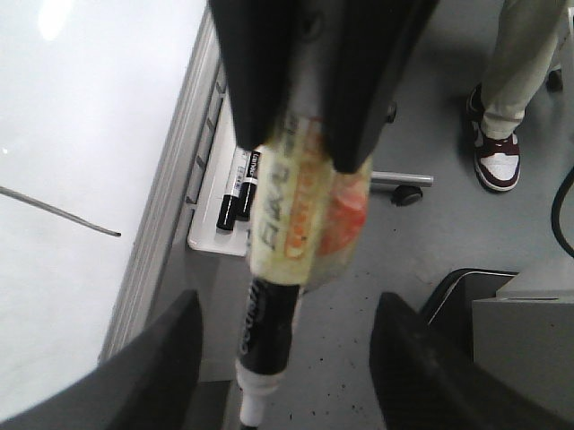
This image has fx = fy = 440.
From the look of it, the caster wheel located at 405,192 is 109.4 centimeters from the camera.
Looking at the spot at pixel 307,38 and the marker located at 270,332, the one further back is the marker located at 270,332.
Seen from the camera, the spot at pixel 184,126 lies at a depth of 27.0 centimeters.
In the real scene, the spot at pixel 307,38 and the caster wheel located at 405,192 are separated by 105.0 centimeters, point to point.
Going straight from the marker located at 270,332 to the spot at pixel 382,204 covers 103.8 centimeters.
